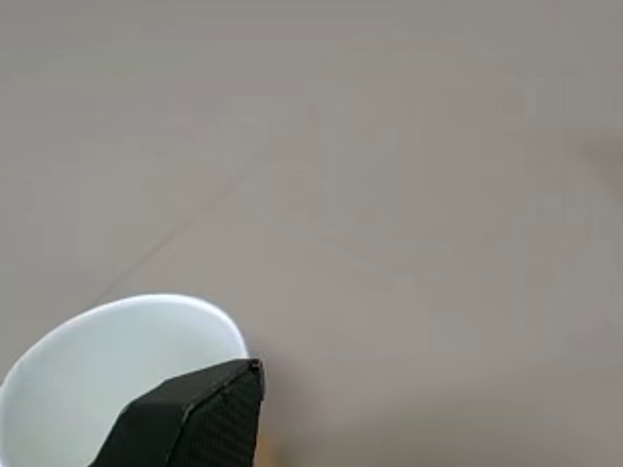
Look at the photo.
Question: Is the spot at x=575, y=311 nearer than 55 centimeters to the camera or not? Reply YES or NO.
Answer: YES

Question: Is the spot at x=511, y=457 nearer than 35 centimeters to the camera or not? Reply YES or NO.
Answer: YES

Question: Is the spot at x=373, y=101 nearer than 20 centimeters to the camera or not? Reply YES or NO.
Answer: NO

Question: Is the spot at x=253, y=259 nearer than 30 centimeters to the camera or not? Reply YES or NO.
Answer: NO

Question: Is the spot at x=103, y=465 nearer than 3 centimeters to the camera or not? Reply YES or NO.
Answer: NO

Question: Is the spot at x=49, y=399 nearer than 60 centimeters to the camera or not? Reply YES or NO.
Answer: YES

